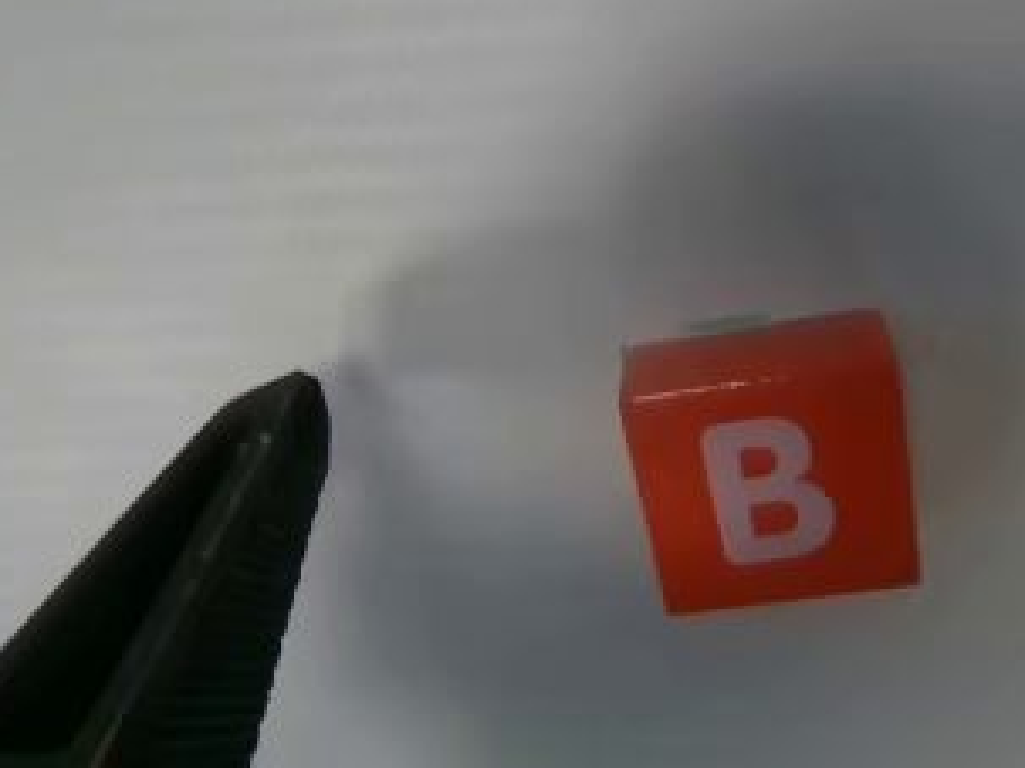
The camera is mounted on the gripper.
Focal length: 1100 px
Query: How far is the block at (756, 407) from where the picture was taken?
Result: 11.5cm.
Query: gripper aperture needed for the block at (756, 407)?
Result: 2.9cm.
